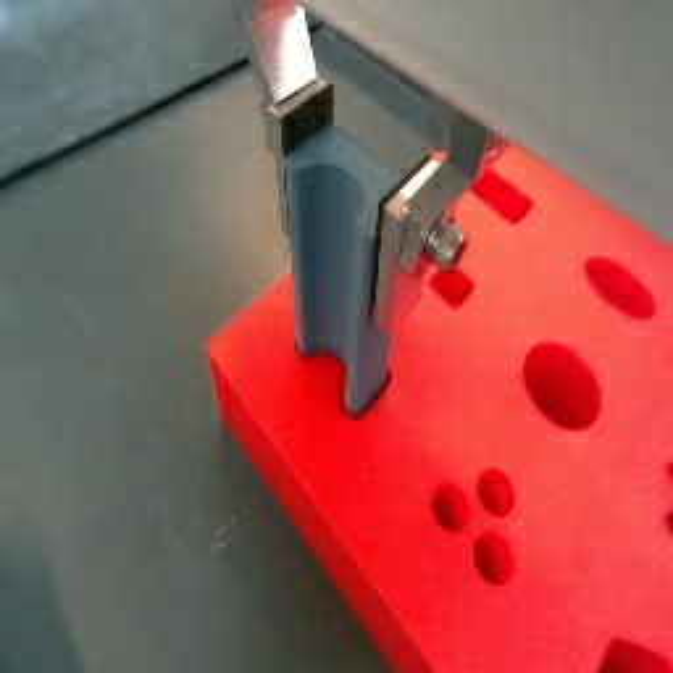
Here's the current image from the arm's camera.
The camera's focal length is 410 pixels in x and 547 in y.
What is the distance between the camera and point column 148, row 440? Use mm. 222 mm
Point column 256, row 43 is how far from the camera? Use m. 0.118 m
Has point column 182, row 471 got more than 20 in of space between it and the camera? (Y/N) N
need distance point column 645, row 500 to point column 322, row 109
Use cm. 17.5 cm
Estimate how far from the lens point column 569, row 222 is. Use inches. 9.6 in
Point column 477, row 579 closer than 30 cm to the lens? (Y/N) Y
